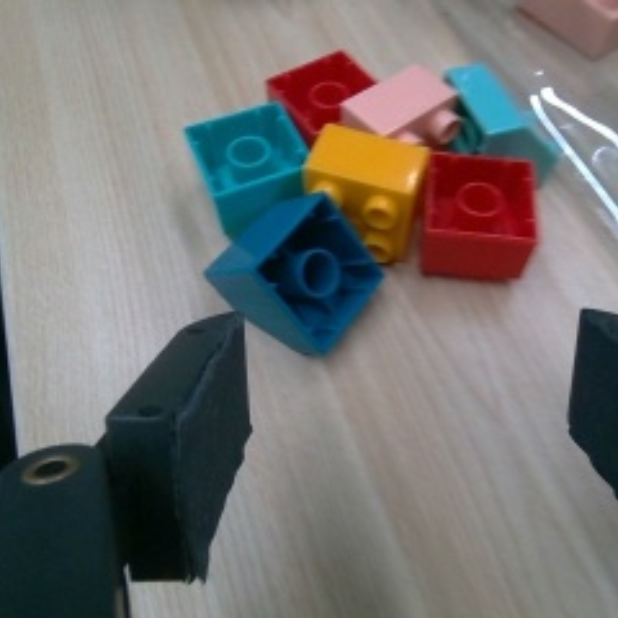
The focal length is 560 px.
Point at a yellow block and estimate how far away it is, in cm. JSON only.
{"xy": [369, 168], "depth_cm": 15.4}
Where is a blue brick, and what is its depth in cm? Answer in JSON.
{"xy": [297, 276], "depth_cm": 14.8}
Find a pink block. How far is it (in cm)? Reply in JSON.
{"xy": [397, 109], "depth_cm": 16.7}
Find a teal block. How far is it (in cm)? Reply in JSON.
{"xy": [498, 135], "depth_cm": 16.5}
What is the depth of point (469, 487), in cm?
14.3
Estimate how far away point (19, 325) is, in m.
0.163
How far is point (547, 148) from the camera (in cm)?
17.7
